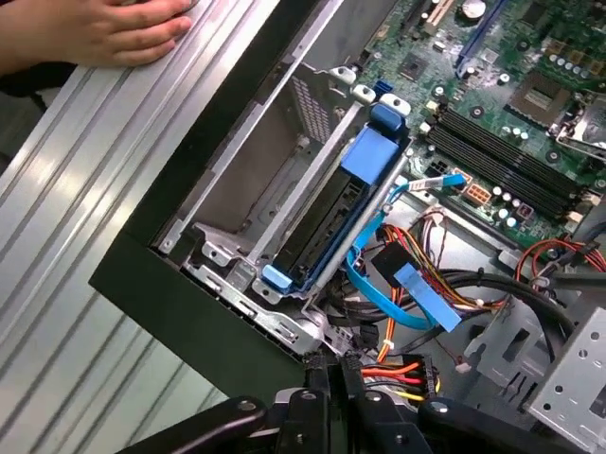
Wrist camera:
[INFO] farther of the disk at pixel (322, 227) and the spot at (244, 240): The spot at (244, 240)
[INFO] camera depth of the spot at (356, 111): 21.0cm
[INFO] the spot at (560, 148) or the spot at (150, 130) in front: The spot at (560, 148)
